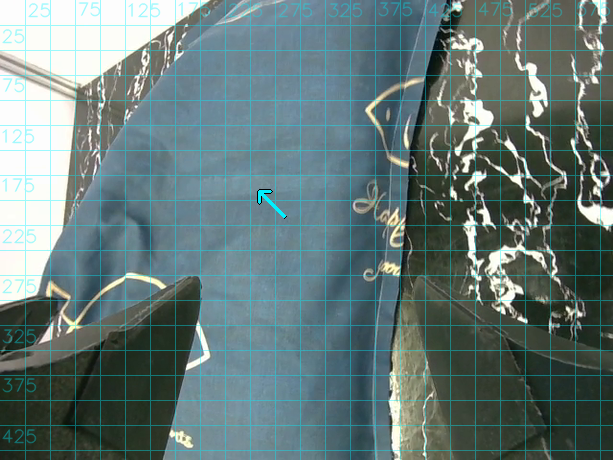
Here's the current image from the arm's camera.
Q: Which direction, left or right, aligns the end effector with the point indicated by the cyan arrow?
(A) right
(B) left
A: (B)
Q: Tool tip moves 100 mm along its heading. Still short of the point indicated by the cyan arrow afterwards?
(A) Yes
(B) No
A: (A)
